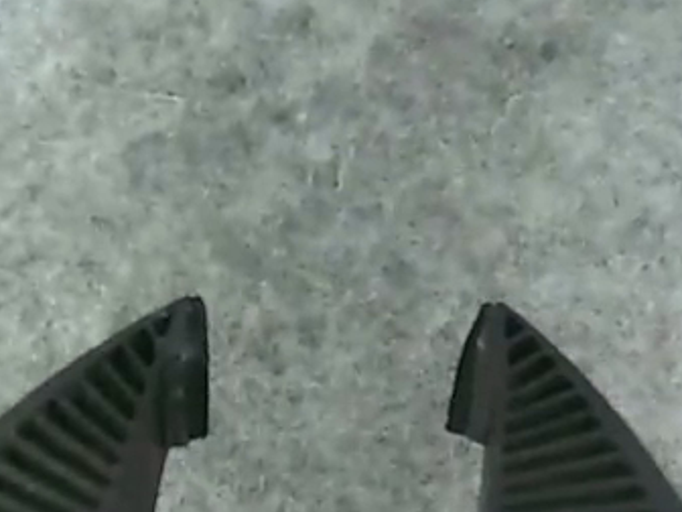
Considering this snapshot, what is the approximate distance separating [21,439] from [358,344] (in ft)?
0.20

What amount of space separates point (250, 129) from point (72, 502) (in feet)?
0.21

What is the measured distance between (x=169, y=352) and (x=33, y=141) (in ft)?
0.15

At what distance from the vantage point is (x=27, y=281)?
0.454 ft

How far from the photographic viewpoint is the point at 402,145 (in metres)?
0.14

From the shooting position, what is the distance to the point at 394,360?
145 mm

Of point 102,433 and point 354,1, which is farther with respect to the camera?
point 354,1

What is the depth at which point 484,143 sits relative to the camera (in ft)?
0.47

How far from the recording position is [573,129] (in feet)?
0.47

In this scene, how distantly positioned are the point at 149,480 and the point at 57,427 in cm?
1.4

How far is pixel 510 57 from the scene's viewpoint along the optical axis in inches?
5.54

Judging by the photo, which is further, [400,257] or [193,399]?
[400,257]

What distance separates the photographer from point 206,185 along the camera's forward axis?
0.456 ft

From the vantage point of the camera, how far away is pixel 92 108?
0.14 metres

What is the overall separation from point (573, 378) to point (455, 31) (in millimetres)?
56

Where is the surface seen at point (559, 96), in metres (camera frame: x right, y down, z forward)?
(0.034, -0.025, 0.142)

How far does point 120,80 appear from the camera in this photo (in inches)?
5.35

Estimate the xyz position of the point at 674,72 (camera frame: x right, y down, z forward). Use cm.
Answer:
(5.1, -2.9, 14.3)

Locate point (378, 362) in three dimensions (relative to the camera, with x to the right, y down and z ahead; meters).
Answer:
(0.006, 0.017, 0.145)

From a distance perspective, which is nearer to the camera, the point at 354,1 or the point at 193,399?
the point at 193,399

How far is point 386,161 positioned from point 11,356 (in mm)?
65
